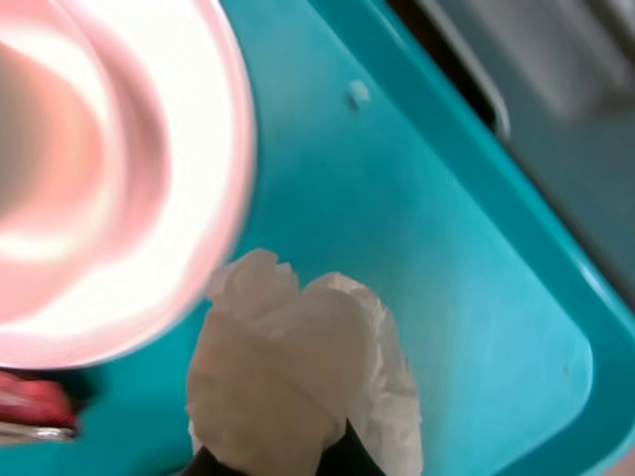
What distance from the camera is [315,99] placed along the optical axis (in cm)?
16.9

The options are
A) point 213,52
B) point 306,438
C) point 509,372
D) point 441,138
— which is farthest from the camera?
point 509,372

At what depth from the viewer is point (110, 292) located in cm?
17.3

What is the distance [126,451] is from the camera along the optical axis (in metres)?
0.203

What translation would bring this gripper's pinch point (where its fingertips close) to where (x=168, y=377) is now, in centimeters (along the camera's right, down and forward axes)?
(-6.1, 3.1, 9.9)

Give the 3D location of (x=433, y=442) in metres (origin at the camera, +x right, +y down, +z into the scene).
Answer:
(0.053, 0.095, 0.203)

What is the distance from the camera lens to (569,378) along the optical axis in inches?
7.75

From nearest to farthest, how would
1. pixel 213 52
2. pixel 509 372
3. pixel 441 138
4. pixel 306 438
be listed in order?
pixel 306 438 → pixel 213 52 → pixel 441 138 → pixel 509 372

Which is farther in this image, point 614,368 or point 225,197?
point 614,368

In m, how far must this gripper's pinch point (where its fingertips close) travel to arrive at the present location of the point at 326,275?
0.093

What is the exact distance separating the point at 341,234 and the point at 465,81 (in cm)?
7.3

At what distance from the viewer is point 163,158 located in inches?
6.57

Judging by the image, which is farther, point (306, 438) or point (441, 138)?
point (441, 138)

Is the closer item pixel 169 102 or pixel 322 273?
pixel 169 102

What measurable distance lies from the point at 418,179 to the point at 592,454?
0.136 m

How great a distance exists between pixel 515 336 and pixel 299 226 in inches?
4.15

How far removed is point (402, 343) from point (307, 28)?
0.446 feet

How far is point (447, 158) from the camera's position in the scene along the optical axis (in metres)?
0.173

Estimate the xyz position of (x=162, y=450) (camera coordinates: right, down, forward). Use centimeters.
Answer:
(-7.6, 10.3, 20.2)

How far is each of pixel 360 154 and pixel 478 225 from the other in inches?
2.24

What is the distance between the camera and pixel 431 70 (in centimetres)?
15.4

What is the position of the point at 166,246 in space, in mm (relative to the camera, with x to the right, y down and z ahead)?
(-63, 4, 174)

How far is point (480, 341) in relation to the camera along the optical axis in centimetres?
19.3

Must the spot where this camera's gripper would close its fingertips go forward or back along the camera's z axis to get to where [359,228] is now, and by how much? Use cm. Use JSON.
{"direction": "forward", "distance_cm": 8.6}

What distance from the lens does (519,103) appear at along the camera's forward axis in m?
0.135

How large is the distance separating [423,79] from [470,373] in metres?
0.127

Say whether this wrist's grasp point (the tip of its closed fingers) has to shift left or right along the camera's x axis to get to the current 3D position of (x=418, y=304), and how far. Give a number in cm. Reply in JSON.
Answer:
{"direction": "right", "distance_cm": 5.1}
